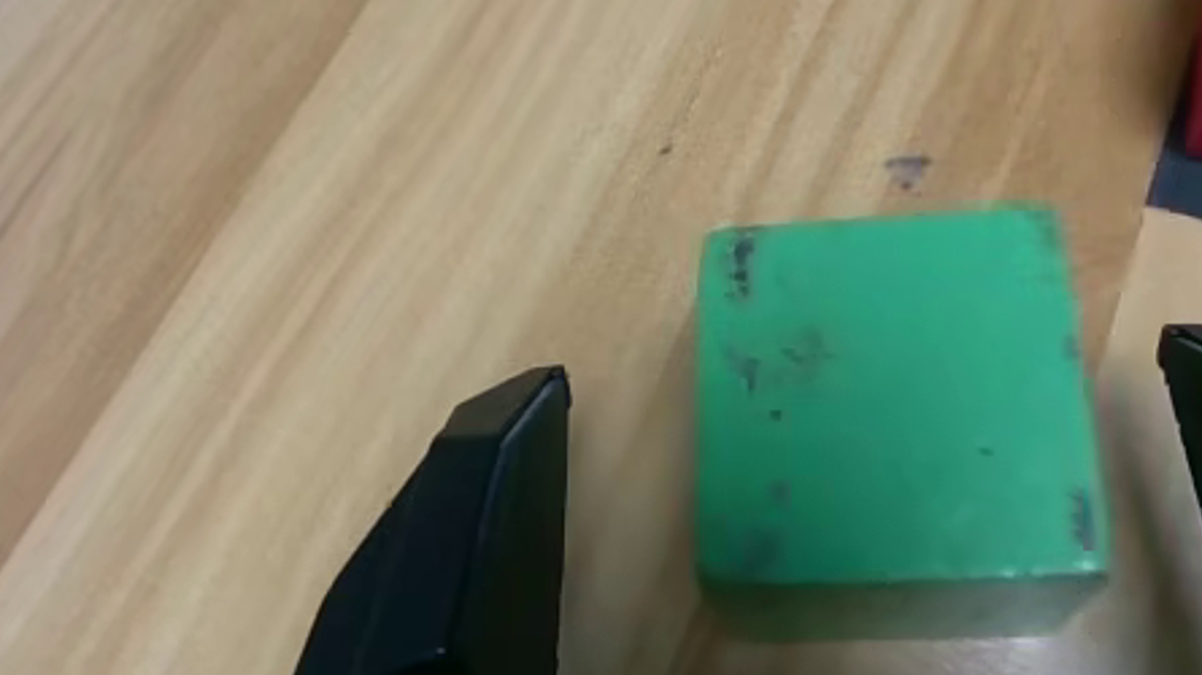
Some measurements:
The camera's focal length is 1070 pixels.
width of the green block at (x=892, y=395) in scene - 4.2cm
